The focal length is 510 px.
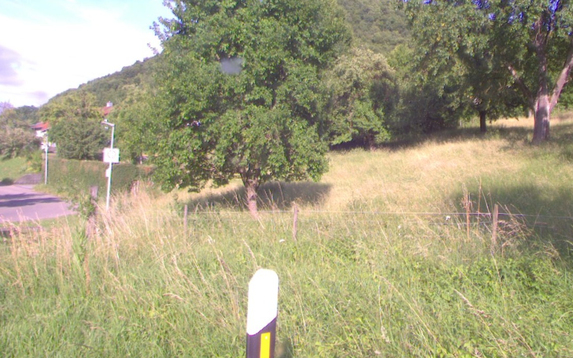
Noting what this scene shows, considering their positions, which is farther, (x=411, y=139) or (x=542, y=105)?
(x=411, y=139)

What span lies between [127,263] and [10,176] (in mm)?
55830

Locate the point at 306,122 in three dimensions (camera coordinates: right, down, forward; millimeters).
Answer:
(604, -1532, 14476)

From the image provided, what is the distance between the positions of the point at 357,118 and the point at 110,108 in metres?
53.6

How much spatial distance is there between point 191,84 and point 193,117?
2.06m

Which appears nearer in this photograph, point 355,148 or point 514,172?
point 514,172

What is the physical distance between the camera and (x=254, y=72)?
13.3 m

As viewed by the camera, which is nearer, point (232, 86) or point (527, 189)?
point (232, 86)

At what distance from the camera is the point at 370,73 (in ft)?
117

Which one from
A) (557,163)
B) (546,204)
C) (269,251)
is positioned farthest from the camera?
(557,163)

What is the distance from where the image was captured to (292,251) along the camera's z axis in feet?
24.9

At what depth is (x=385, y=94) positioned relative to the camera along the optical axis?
35976mm

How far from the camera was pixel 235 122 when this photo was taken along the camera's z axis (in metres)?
13.3

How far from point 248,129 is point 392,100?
23.6m

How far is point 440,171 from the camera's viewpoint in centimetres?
2150

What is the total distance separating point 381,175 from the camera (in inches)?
1018

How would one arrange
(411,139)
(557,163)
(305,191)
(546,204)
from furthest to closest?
1. (411,139)
2. (305,191)
3. (557,163)
4. (546,204)

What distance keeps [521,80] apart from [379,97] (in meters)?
11.4

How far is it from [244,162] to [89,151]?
3794cm

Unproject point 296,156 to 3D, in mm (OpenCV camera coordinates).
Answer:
(298, -592, 13898)

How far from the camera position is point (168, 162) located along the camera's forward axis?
540 inches

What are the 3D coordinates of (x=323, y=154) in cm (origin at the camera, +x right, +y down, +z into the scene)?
(121, -75, 1618)

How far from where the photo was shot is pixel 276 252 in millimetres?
7748
